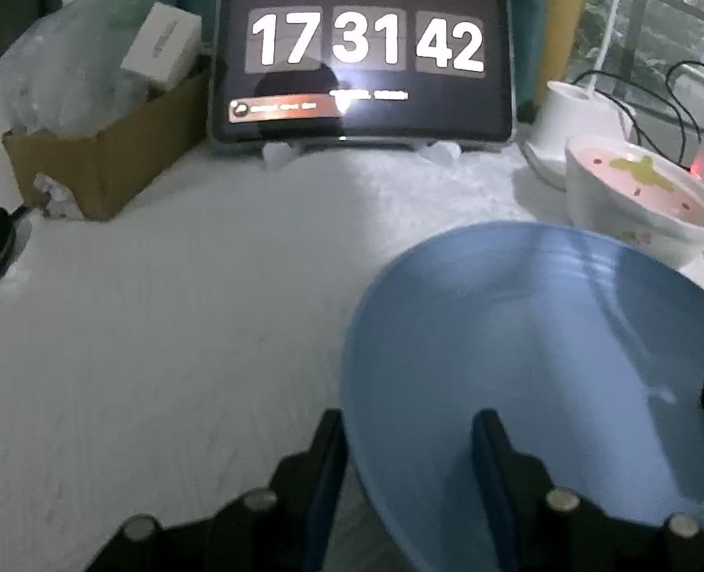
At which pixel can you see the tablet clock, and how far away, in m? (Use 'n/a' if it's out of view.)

(362, 59), 0.293 m

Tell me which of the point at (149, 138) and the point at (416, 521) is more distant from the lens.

The farther one is the point at (149, 138).

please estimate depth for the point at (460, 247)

I'd estimate 0.172 m.

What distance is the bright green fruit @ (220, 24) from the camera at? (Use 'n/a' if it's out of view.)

n/a

